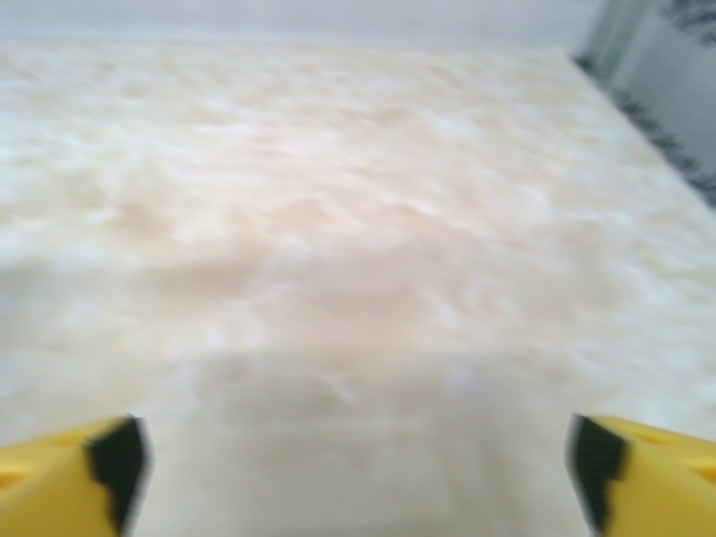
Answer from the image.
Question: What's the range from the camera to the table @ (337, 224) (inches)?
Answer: 9.4 inches

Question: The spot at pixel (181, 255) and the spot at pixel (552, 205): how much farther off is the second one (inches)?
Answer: 1.9 inches

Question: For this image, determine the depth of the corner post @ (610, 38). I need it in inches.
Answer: 16.7 inches

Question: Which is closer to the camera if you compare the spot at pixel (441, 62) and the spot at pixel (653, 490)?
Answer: the spot at pixel (653, 490)

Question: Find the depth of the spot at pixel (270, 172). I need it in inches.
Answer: 10.4 inches

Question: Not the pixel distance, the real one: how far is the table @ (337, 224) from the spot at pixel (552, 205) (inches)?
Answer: 5.2 inches

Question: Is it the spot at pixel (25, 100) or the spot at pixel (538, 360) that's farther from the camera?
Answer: the spot at pixel (25, 100)

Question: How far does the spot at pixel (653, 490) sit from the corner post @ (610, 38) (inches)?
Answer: 19.0 inches

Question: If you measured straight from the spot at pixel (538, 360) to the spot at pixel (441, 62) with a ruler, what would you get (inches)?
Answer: 11.5 inches

